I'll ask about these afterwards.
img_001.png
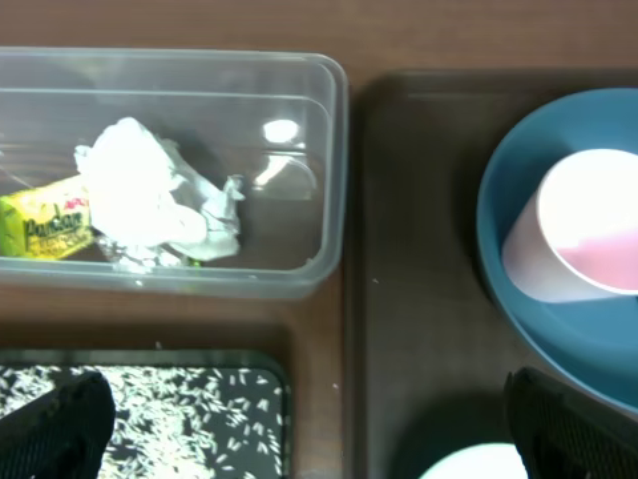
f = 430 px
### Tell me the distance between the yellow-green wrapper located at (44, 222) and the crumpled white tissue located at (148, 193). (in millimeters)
110 mm

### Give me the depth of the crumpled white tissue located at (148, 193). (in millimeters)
248 mm

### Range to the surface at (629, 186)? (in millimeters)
236 mm

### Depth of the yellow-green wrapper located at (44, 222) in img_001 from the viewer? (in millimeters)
300 mm

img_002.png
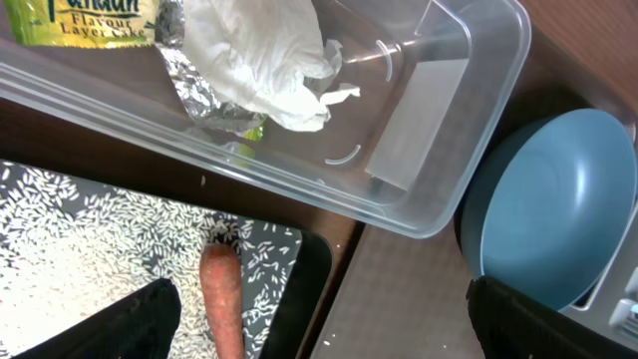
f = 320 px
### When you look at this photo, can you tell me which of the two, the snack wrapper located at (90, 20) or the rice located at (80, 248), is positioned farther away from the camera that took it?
the rice

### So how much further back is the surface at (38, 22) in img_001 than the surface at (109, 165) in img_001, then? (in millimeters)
124 mm

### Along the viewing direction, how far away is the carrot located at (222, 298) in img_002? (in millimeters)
215 mm

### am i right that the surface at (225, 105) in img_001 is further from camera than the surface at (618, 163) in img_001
yes

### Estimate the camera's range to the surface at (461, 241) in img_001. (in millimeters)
305 mm

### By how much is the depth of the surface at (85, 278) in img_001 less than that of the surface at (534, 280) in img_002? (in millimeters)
110 mm

